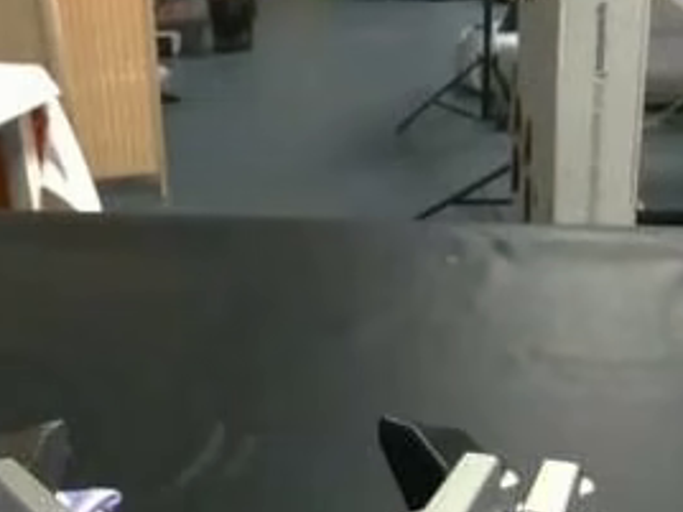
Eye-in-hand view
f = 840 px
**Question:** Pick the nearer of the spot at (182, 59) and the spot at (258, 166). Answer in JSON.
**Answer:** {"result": "spot at (258, 166)"}

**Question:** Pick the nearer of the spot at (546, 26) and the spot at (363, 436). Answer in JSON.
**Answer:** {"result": "spot at (363, 436)"}

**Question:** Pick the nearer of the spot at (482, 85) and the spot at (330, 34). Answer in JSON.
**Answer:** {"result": "spot at (482, 85)"}

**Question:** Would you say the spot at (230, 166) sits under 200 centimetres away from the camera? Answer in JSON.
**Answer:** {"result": false}

